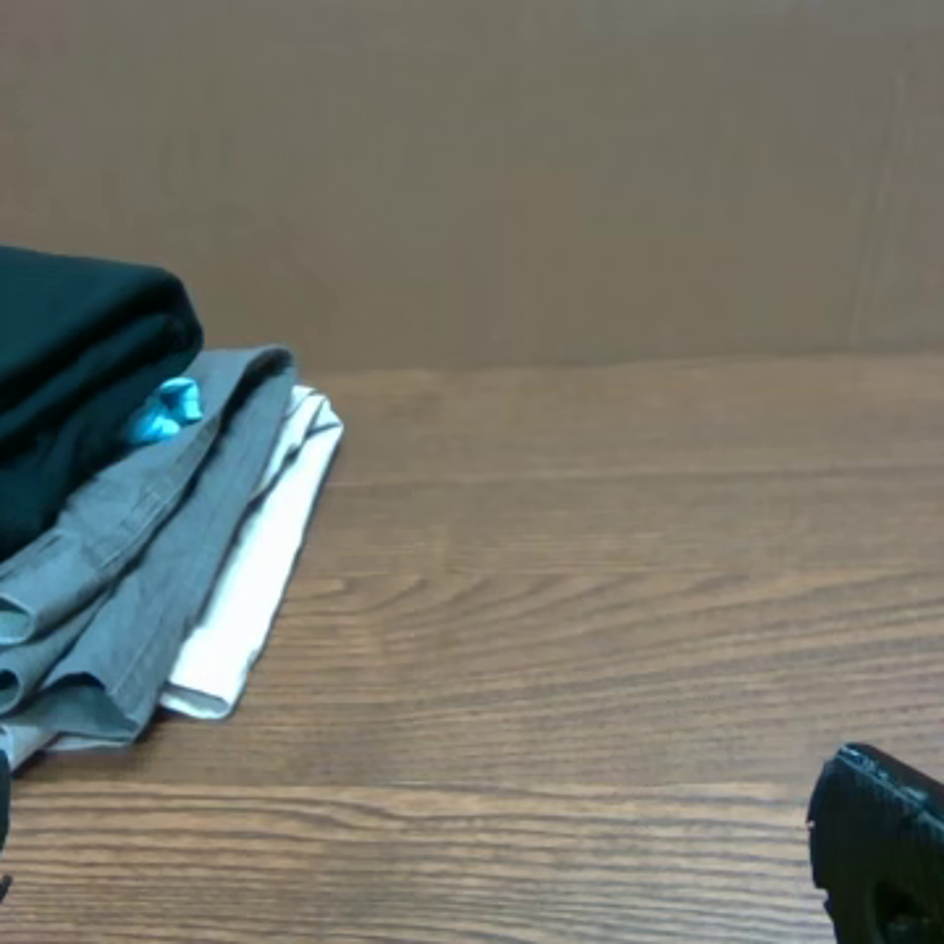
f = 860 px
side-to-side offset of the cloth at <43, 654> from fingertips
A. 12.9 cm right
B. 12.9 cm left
B. 12.9 cm left
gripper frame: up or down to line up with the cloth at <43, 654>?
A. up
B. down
B. down
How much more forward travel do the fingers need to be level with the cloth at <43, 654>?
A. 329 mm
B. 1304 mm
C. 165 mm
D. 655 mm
C. 165 mm
